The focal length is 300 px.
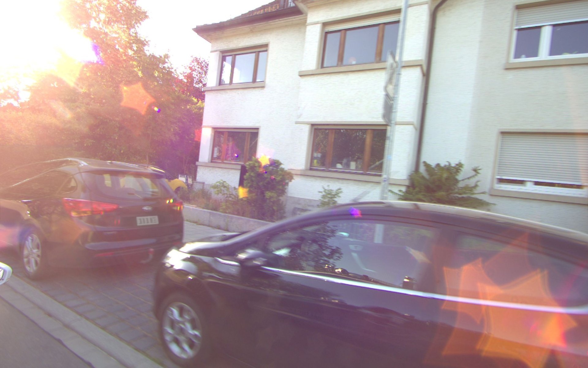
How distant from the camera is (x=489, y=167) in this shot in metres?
7.59

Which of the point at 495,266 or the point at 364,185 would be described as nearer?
the point at 495,266

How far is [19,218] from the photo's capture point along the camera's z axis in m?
3.81

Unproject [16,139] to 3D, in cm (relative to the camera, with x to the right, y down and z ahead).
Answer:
(-1239, -228, 1346)

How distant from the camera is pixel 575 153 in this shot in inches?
272

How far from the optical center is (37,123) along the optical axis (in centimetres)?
1284

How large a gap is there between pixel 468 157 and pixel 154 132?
45.2ft

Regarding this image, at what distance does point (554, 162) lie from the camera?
7089 mm

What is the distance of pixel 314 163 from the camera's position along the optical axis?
954 cm

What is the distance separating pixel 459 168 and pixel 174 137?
1368cm

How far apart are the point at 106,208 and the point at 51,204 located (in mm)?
593

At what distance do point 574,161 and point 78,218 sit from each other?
9.56m

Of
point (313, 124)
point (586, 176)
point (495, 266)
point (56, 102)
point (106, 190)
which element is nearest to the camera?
point (495, 266)

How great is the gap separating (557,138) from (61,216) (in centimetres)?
963

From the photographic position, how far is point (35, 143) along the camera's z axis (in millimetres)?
12708

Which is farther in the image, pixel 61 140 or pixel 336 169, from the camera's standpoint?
pixel 61 140

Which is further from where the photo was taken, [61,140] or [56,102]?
[56,102]

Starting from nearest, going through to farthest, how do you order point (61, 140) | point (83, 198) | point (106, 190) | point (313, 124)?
point (83, 198), point (106, 190), point (313, 124), point (61, 140)

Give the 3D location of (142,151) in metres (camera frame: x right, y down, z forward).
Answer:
(-7.60, -1.95, 15.01)

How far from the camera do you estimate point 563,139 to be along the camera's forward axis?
701 centimetres

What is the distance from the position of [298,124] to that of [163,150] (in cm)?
1110

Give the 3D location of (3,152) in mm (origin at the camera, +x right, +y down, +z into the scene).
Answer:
(-13632, -1792, 14124)

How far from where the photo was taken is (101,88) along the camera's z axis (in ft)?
46.5
